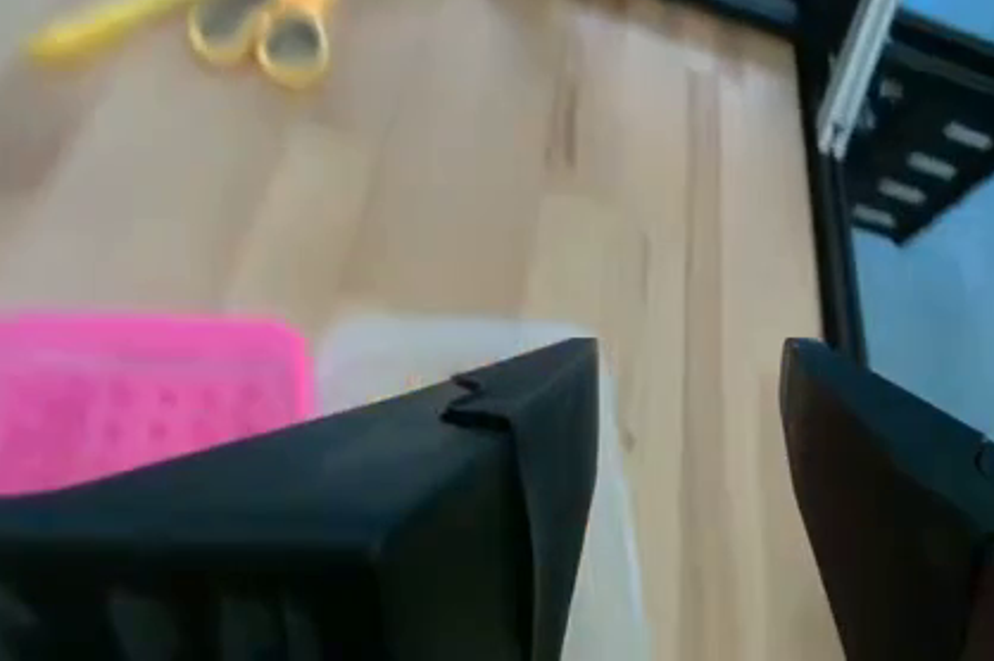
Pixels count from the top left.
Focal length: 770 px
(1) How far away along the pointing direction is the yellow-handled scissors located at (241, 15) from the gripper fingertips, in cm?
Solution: around 36.6 cm
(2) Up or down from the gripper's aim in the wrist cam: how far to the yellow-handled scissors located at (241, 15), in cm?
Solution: 2.7 cm up
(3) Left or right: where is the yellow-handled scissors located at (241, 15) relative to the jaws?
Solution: left
